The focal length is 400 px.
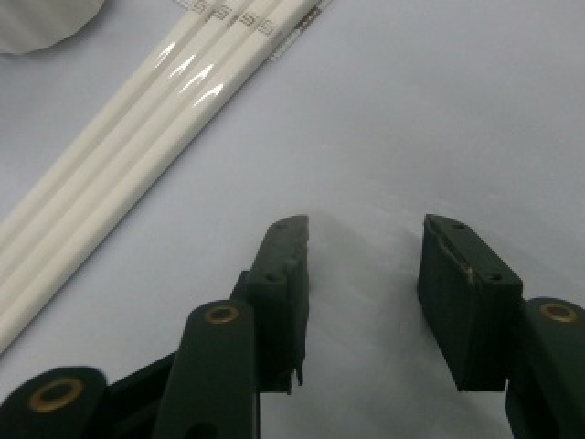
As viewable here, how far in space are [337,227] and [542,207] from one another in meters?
0.060

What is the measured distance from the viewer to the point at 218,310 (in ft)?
0.223

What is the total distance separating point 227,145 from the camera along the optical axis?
0.404ft

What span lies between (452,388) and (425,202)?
0.051 metres

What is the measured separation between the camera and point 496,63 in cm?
12.3

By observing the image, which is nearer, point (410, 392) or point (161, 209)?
point (410, 392)

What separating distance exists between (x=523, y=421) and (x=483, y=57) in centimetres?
11.0

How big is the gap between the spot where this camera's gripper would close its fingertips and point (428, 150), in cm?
3.6

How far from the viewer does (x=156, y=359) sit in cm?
10.8

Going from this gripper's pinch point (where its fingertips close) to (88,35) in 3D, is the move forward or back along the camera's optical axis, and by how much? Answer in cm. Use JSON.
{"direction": "forward", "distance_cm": 2.9}

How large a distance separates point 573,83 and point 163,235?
0.135 meters

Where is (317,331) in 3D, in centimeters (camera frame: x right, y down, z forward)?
(0.7, 3.0, 10.6)

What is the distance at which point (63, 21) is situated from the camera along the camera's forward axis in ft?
0.425

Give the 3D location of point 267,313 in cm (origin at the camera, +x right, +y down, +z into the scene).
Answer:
(-0.4, 1.6, 6.9)

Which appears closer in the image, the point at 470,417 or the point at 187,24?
the point at 470,417

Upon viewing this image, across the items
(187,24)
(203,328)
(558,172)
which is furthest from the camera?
(187,24)

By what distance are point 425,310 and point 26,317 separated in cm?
10.7

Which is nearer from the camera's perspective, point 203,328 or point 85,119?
point 203,328

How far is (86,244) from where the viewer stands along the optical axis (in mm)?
116

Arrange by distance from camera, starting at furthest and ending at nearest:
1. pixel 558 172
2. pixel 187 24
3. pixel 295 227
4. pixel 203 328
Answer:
pixel 187 24 > pixel 558 172 > pixel 295 227 > pixel 203 328

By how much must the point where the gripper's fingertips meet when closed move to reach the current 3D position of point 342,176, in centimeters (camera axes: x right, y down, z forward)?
(-0.4, -1.9, 0.6)

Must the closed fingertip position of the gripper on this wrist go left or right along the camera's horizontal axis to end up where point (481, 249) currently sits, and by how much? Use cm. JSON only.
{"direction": "right", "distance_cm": 1.7}

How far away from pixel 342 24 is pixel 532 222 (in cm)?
8.7

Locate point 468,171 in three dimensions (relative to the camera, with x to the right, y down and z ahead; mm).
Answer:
(53, -14, 114)

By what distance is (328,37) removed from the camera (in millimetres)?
131

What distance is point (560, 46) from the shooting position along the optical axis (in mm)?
123

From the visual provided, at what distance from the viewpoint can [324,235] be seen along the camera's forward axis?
113 mm
